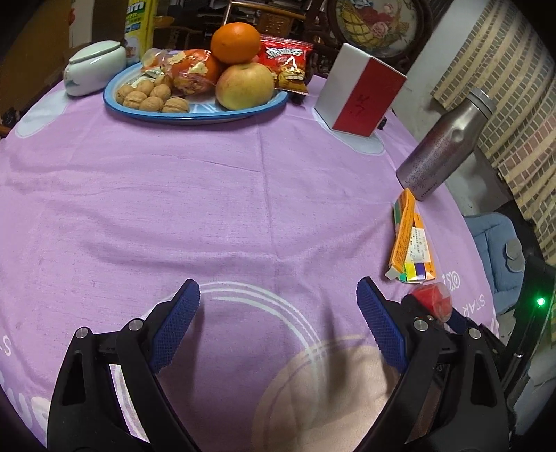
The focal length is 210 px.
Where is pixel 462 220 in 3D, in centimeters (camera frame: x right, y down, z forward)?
(36.6, -0.5, 31.4)

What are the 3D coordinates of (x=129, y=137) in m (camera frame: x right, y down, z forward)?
(-0.173, -0.099, 0.189)

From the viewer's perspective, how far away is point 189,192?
0.177 meters

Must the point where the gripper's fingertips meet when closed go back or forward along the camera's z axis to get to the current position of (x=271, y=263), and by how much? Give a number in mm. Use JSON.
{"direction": "forward", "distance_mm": 34}

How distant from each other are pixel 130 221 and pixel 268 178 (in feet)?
0.452

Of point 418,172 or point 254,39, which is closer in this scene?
point 254,39

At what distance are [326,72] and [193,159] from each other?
0.304m

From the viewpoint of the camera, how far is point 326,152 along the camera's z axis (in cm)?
27.6

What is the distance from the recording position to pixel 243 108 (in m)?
0.248

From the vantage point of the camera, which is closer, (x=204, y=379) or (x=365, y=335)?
(x=204, y=379)

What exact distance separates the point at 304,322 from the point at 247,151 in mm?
181

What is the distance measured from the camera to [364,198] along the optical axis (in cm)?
24.7

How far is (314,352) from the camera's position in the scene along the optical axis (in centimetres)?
13.5

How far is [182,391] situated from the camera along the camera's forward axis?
0.095 metres

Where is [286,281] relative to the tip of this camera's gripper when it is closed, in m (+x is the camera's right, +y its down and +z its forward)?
(0.006, 0.010, 0.029)

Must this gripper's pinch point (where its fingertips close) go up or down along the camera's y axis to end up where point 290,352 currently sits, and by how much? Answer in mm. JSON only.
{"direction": "down", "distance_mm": 56}

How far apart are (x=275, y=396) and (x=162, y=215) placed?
0.527ft

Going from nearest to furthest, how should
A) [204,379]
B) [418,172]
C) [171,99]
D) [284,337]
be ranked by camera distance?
1. [204,379]
2. [284,337]
3. [171,99]
4. [418,172]

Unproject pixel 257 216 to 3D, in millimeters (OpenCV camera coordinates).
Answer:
(-18, -6, 185)

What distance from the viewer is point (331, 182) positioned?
0.242 m

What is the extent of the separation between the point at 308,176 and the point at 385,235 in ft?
0.363

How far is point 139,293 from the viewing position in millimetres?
121

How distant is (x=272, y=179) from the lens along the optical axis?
21.5 centimetres

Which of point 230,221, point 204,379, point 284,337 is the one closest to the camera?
point 204,379

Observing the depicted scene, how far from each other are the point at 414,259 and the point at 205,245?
0.706 feet

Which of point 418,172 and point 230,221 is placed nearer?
point 230,221

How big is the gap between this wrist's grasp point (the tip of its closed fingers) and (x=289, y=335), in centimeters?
4.6
